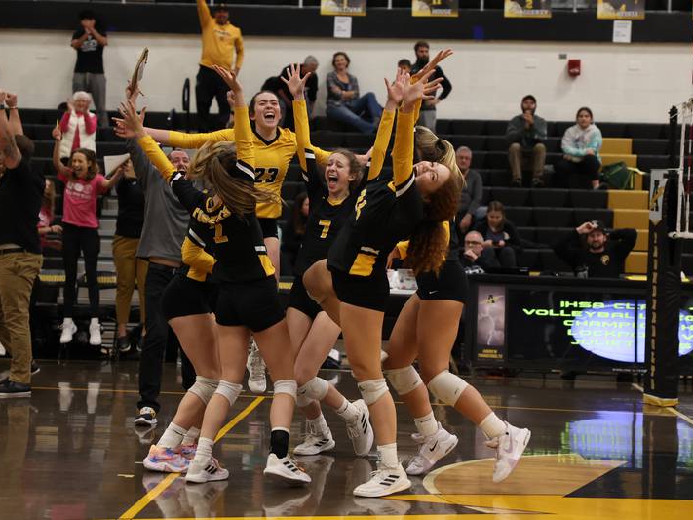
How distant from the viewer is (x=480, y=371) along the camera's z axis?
11701 millimetres

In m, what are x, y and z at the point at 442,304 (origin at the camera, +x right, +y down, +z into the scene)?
(0.56, 0.26, 6.26)

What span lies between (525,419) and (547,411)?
0.55m

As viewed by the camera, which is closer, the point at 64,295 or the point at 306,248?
the point at 306,248

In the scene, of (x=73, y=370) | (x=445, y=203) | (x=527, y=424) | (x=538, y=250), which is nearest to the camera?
(x=445, y=203)

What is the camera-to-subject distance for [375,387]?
5896 millimetres

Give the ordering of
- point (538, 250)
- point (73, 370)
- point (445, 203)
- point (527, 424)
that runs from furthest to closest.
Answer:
point (538, 250) > point (73, 370) > point (527, 424) > point (445, 203)

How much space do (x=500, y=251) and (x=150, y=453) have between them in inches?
298

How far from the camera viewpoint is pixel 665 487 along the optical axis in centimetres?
628

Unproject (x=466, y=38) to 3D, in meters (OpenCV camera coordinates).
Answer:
(2.05, -3.78, 18.21)

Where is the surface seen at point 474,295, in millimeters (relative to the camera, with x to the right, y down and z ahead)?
(1376, 378, 11473)

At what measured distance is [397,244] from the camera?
6218mm

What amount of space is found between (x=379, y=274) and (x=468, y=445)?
2094 millimetres

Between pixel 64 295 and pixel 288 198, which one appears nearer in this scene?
pixel 64 295

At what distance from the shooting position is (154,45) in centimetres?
1846

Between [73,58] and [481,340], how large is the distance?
1048 cm

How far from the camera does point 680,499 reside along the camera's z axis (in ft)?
19.7

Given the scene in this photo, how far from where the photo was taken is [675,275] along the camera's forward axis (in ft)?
31.4

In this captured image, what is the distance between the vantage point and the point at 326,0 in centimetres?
1825

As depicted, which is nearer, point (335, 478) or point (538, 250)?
point (335, 478)

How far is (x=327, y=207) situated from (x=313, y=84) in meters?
10.0

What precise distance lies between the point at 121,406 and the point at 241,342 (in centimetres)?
294

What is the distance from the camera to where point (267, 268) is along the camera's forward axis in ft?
19.9
